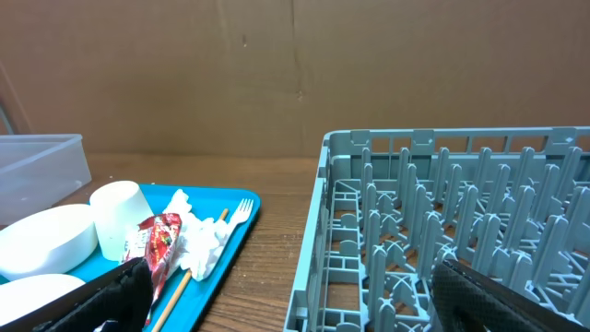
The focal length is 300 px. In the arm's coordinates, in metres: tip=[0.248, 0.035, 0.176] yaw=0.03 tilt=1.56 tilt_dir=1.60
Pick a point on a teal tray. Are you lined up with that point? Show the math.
Teal tray: at (209, 199)
Going straight down, the gripper lands: below the picture
Offset right in the picture ~ -0.154 m
Offset up in the picture ~ 0.359 m
Picture right, in the arm's axes = (cos(yaw), sin(yaw)) = (cos(0.03), sin(0.03)) = (1.000, 0.030)
Picture up, in the arm's axes = (-sin(yaw), cos(yaw)) = (-0.030, 1.000)
Move = offset right * picture right + offset up * picture up = -0.154 * (1.000, 0.030) + 0.359 * (-0.030, 1.000) = (-0.165, 0.354) m
Target = tip + move = (0.248, 0.035) + (-0.165, 0.354) = (0.083, 0.389) m
Distance to move = sqrt((-0.165)**2 + 0.354**2) = 0.391 m
Lined up (within 0.02 m)? 0.391 >= 0.02, so no
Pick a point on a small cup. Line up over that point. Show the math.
Small cup: at (120, 204)
Going straight down, the gripper lands: below the picture
Offset right in the picture ~ -0.221 m
Offset up in the picture ~ 0.238 m
Picture right, in the arm's axes = (cos(yaw), sin(yaw)) = (cos(0.03), sin(0.03)) = (1.000, 0.030)
Picture up, in the arm's axes = (-sin(yaw), cos(yaw)) = (-0.030, 1.000)
Move = offset right * picture right + offset up * picture up = -0.221 * (1.000, 0.030) + 0.238 * (-0.030, 1.000) = (-0.228, 0.231) m
Target = tip + move = (0.248, 0.035) + (-0.228, 0.231) = (0.020, 0.266) m
Distance to move = sqrt((-0.228)**2 + 0.231**2) = 0.325 m
Lined up already (within 0.02 m)? 0.325 >= 0.02, so no
